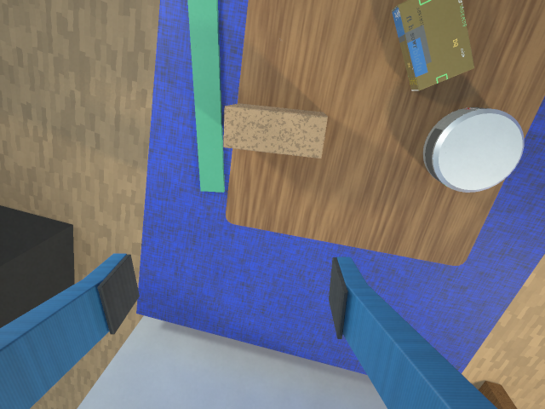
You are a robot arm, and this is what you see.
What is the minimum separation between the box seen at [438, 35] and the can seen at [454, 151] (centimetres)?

roughly 3.6 centimetres

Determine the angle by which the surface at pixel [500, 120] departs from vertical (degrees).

roughly 89°

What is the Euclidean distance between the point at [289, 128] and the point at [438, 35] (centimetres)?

roughly 16.3 centimetres

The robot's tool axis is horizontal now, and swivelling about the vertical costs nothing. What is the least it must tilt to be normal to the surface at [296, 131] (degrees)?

roughly 90°

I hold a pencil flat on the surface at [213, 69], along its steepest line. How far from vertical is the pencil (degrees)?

roughly 90°

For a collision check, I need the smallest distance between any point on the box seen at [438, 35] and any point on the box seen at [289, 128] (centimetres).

roughly 9.2 centimetres

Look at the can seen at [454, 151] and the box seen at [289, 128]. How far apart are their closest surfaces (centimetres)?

roughly 11.5 centimetres

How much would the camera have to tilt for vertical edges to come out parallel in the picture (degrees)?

roughly 68°

